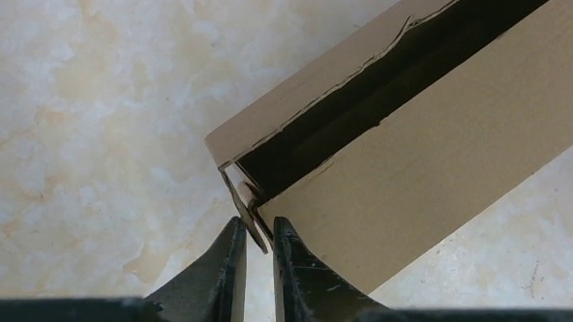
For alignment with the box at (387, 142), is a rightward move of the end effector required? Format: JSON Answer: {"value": true}
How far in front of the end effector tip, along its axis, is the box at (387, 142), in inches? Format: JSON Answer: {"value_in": 1.7}
